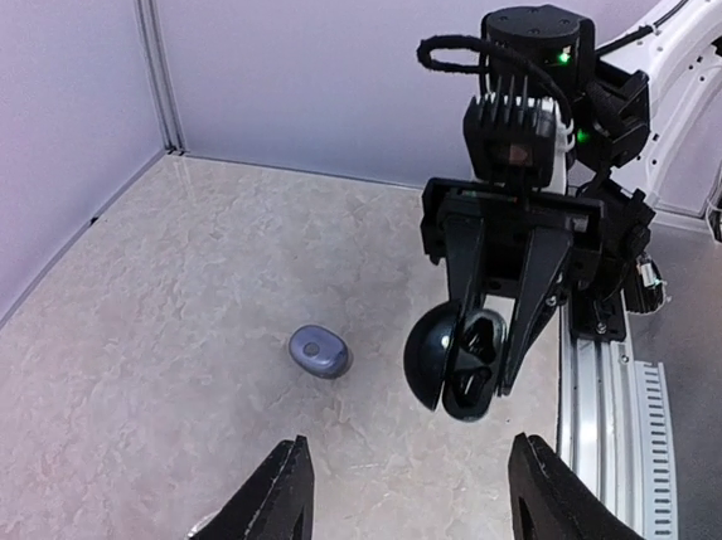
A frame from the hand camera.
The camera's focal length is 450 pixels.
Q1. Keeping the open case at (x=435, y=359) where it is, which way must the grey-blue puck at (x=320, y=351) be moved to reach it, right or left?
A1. right

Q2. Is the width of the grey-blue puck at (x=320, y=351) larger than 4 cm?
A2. yes

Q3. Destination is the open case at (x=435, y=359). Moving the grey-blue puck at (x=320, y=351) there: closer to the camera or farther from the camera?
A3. closer

